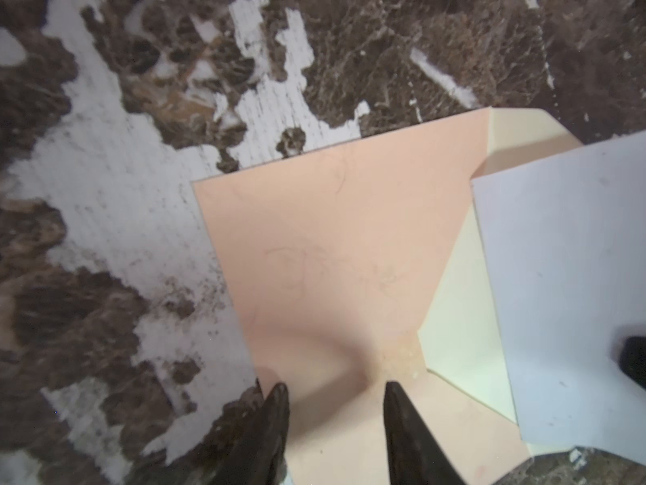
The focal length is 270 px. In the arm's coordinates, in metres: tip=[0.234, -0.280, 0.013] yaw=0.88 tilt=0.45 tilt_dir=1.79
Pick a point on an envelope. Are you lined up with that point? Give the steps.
Envelope: at (344, 229)
Where the gripper would land: (327, 385)
Offset right in the picture ≈ 0.006 m
Offset up in the picture ≈ 0.054 m
Picture right, in the arm's axes = (cos(yaw), sin(yaw)) = (cos(0.88), sin(0.88)) = (0.637, 0.771)
Picture up, in the arm's axes = (-sin(yaw), cos(yaw)) = (-0.771, 0.637)
Move = offset right · picture right + offset up · picture up = 0.006 · (0.637, 0.771) + 0.054 · (-0.771, 0.637) = (-0.038, 0.039) m
Target = tip + move = (0.234, -0.280) + (-0.038, 0.039) = (0.196, -0.241) m
Length of the move = √((-0.038)² + 0.039²) = 0.054 m
Lined up (within 0.02 m)? 0.054 ≥ 0.02, so no
